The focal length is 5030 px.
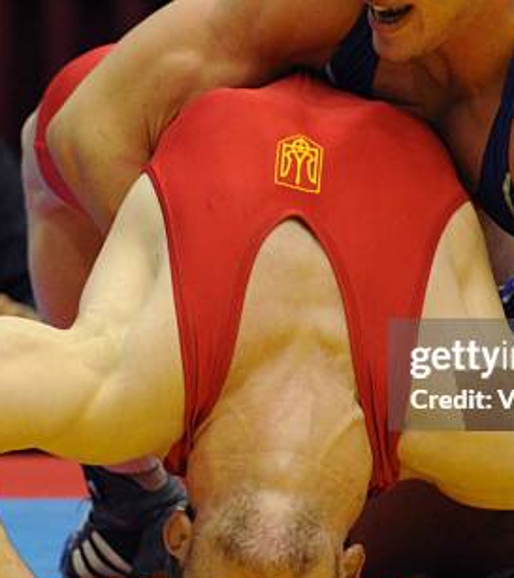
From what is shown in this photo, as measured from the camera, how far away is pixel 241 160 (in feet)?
20.6

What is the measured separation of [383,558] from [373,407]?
752 millimetres

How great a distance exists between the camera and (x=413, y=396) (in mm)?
6049

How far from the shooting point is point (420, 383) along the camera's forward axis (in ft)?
19.7

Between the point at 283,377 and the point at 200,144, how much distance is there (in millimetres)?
503

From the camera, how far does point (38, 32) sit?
11642mm

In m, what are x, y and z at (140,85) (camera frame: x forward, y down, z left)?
(6.88, -0.28, 0.16)

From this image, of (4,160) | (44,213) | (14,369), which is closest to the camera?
(14,369)

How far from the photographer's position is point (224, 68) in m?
6.81

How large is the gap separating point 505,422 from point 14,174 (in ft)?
14.1

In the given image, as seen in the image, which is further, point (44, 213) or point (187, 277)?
point (44, 213)

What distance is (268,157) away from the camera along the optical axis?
20.7 feet

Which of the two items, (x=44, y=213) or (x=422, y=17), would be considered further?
(x=44, y=213)

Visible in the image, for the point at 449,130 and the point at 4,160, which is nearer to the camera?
the point at 449,130

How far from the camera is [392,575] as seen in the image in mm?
6797

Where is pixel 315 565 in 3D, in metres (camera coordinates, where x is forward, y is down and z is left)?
(5.66, 0.31, -0.07)

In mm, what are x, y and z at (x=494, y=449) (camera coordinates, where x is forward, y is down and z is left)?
(5935, 189, -280)

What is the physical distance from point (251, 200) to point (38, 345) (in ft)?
1.65

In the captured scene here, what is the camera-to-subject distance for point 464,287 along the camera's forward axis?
20.6 feet

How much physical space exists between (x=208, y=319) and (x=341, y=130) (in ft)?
1.81

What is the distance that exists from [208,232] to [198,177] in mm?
160

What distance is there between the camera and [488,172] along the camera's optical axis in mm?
6498

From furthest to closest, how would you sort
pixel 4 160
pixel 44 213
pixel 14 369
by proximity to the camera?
pixel 4 160 → pixel 44 213 → pixel 14 369
